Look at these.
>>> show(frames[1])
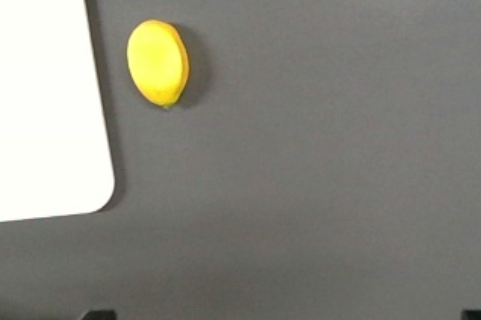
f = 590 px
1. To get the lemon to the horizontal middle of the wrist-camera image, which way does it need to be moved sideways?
right
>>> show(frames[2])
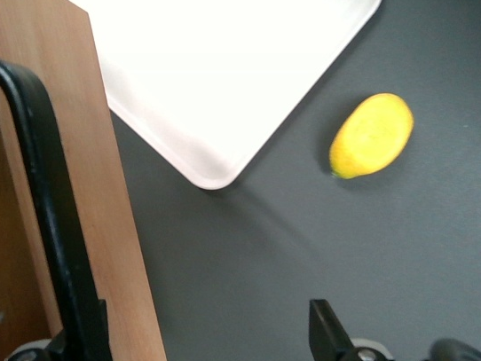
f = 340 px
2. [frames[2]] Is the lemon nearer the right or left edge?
right
